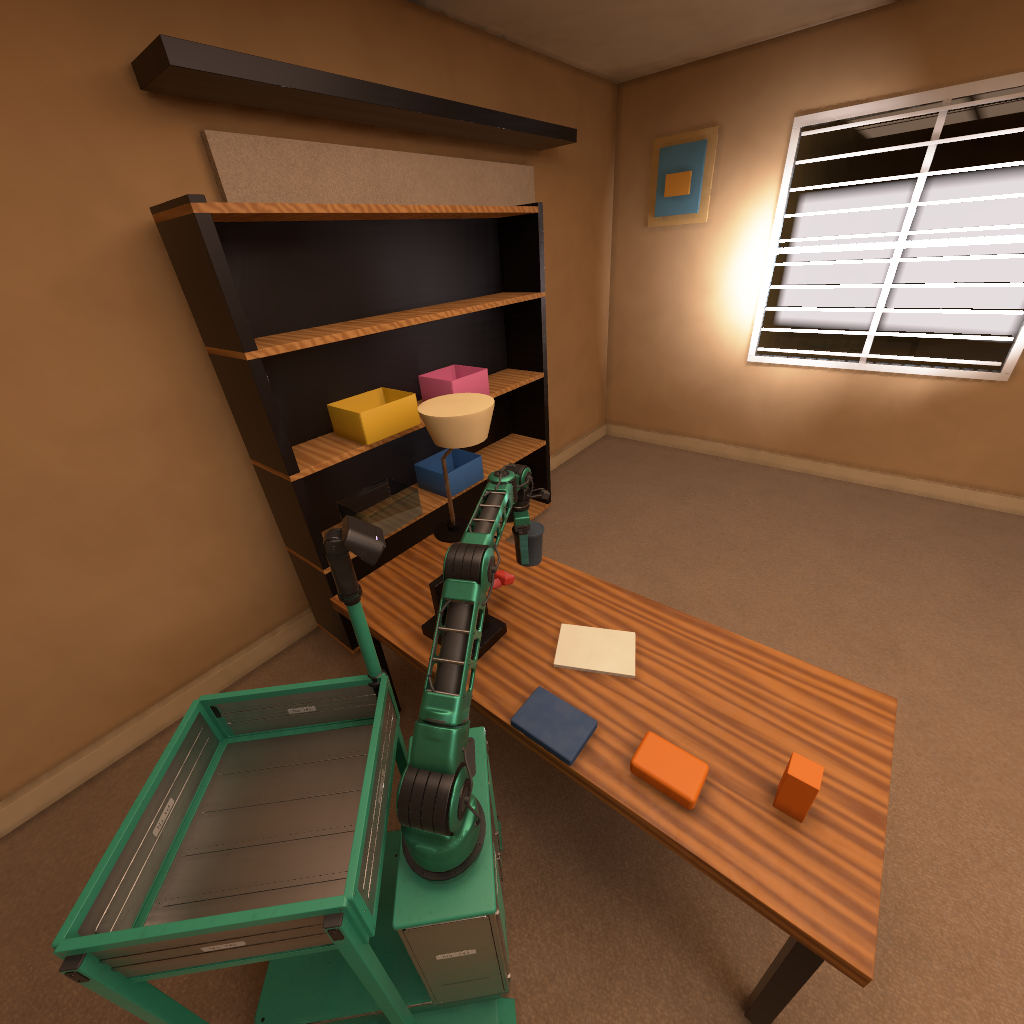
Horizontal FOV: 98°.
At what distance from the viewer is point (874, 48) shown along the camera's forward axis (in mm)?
2696

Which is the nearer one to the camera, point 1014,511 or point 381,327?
point 381,327

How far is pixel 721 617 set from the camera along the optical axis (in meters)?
2.53

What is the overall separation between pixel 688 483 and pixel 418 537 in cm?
239.8

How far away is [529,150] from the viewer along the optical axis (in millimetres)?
3036

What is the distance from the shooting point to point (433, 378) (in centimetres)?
248.7

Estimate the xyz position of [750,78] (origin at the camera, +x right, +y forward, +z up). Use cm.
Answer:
(165.3, 308.5, 300.5)

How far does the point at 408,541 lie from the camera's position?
116.14 inches

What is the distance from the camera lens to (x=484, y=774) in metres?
1.10

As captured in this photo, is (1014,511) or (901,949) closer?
(901,949)

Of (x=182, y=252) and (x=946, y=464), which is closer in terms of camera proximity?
(x=182, y=252)

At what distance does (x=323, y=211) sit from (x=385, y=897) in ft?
7.76

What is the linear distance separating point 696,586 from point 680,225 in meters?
3.03

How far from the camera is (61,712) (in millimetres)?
1867

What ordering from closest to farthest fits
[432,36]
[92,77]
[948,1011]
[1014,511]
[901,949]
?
1. [948,1011]
2. [901,949]
3. [92,77]
4. [432,36]
5. [1014,511]

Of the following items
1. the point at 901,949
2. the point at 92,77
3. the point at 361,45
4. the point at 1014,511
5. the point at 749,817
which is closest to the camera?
the point at 749,817

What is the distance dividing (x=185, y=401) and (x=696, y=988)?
9.043ft

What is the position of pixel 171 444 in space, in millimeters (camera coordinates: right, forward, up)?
(-1461, 1910, 290)

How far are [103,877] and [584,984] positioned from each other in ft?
4.33

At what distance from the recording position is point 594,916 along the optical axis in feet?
4.76

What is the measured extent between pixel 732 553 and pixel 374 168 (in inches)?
120.53

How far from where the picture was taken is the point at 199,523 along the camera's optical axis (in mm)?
2079

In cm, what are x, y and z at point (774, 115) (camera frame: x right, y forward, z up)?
(182.3, 309.1, 275.4)
